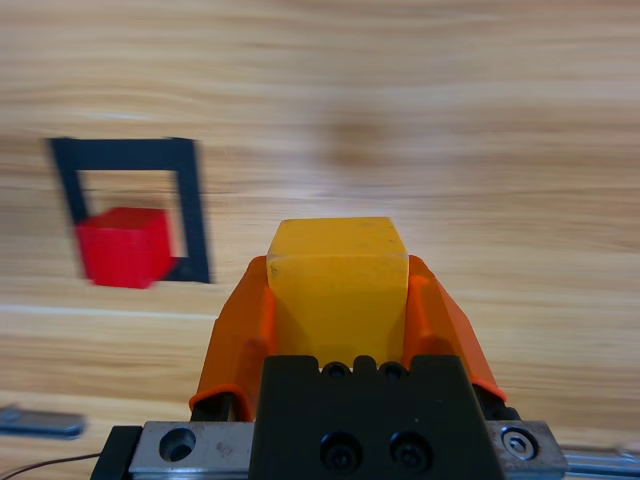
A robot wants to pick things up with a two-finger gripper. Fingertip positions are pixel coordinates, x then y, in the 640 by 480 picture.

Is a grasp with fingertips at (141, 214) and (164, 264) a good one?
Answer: No

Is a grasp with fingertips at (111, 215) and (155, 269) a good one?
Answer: No

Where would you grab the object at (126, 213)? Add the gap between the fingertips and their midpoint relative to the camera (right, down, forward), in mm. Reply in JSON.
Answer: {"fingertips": [[100, 197], [165, 284]], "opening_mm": 72, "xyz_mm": [-126, -4, 264]}

